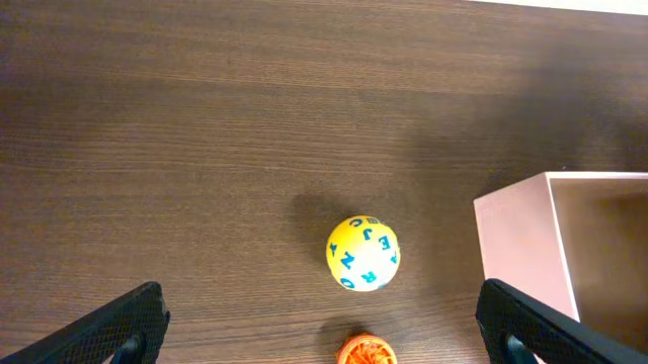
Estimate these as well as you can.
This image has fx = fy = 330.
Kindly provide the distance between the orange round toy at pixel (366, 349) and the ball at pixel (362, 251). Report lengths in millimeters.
roughly 93 millimetres
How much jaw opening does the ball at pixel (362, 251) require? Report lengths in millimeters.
roughly 62 millimetres
